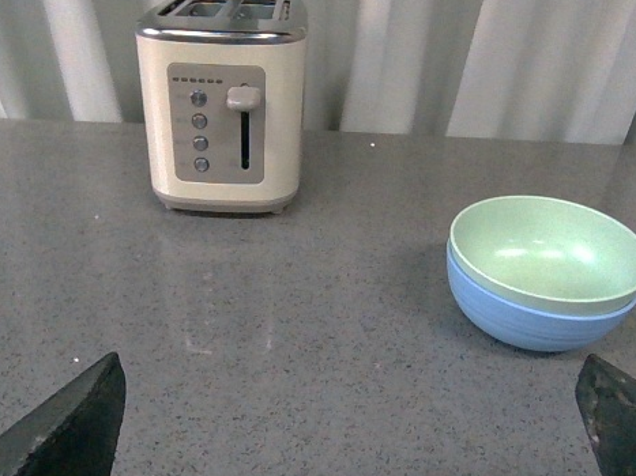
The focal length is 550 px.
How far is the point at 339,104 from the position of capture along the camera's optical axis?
0.78 m

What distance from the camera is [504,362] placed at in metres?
0.38

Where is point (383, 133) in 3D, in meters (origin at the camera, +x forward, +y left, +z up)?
(0.796, -0.094, 0.150)

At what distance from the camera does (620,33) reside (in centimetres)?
71.6

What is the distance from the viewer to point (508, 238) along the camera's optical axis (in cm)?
45.9

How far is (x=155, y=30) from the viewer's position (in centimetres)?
44.6

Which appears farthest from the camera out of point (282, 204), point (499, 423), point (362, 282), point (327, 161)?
point (327, 161)

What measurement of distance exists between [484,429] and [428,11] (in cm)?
54.9

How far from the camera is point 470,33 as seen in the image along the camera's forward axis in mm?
727

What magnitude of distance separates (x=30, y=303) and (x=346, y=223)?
296mm

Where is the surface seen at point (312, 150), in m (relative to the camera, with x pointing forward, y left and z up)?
(0.731, 0.008, 0.117)

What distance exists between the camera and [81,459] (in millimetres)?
79

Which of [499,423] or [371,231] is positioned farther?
[371,231]

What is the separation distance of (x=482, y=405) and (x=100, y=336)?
10.51 inches

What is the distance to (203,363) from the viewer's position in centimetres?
36.5

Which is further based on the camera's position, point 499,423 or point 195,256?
point 195,256

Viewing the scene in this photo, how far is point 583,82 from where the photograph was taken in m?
0.77

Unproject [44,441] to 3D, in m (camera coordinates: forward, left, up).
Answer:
(0.071, 0.037, -0.028)

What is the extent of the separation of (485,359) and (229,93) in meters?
0.29

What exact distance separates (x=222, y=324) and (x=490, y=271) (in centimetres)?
22.2

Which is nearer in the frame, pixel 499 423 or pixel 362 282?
pixel 499 423

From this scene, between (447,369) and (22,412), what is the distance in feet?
0.90

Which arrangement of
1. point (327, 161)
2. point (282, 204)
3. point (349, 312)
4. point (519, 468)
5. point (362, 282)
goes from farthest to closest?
point (327, 161)
point (282, 204)
point (362, 282)
point (349, 312)
point (519, 468)
